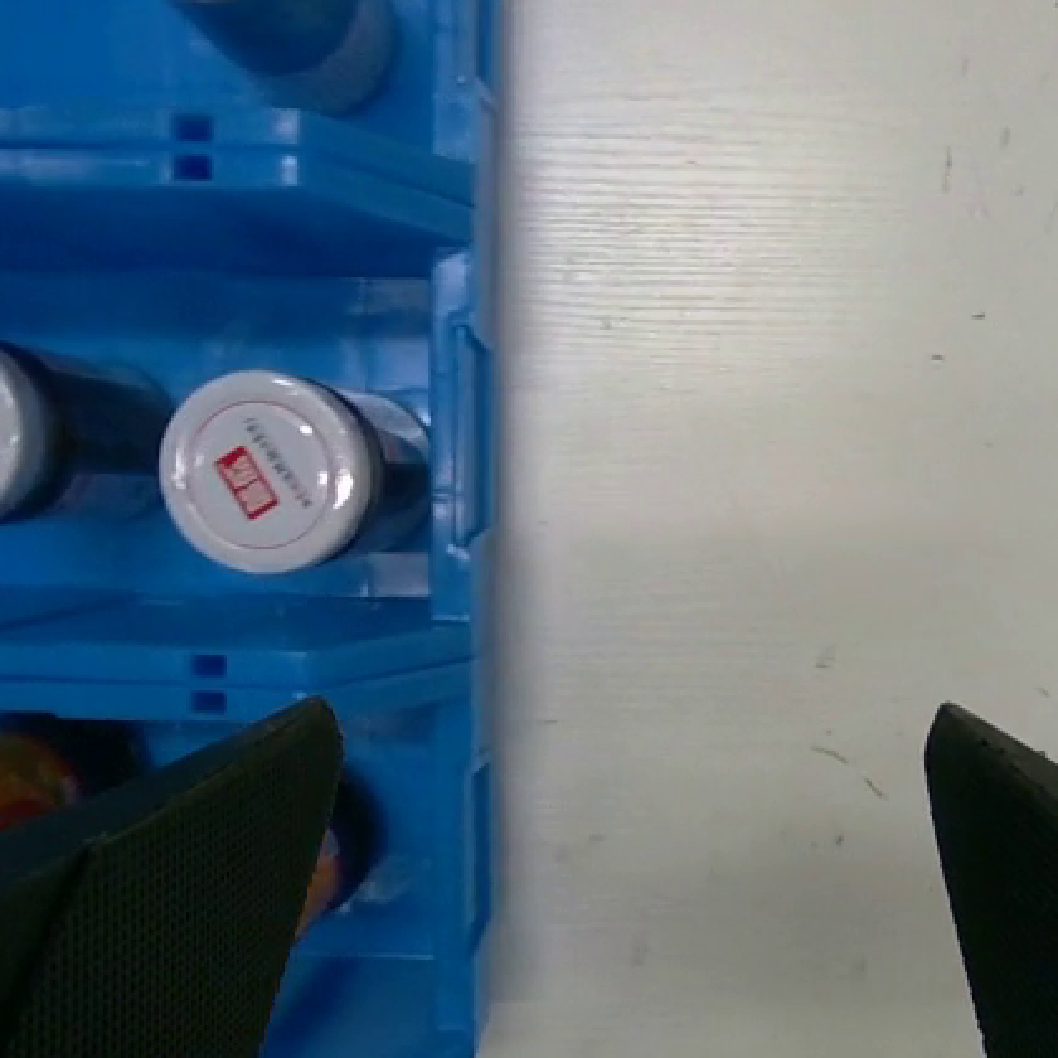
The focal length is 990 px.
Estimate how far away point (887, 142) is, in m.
0.37
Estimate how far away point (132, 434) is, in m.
0.35
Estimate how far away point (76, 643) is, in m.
0.29
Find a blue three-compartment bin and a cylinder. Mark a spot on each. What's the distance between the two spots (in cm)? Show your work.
Blue three-compartment bin: pixel (91, 190), depth ≈ 27.5 cm
Cylinder: pixel (285, 474), depth ≈ 29.4 cm
Gap across the image ≈ 9.2 cm
Depth gap = 29.4 - 27.5 = 1.9 cm
Total distance = √(gap across the image² + depth gap²) = √(9.2² + 1.9²) = 9.4 cm
